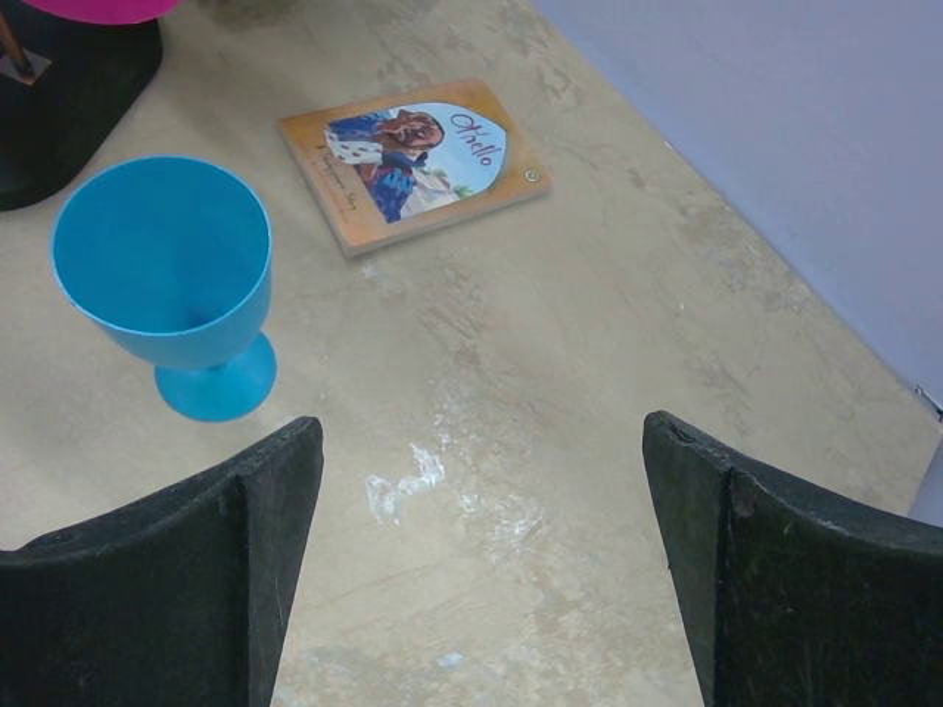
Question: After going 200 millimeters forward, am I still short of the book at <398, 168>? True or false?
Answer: True.

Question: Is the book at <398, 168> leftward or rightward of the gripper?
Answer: I'd say left.

